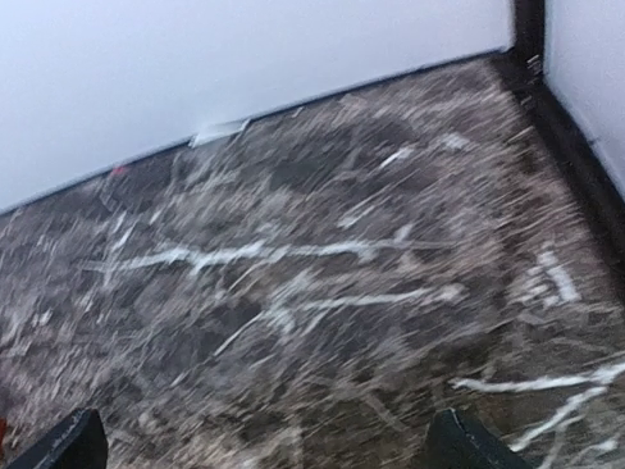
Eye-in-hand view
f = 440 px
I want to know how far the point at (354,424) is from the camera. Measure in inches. 9.3
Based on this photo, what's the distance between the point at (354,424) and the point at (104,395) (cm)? 18.8
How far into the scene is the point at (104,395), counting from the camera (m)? 0.291
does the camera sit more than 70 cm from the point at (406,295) no
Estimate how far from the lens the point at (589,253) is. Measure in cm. 24.9
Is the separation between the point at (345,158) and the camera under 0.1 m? no
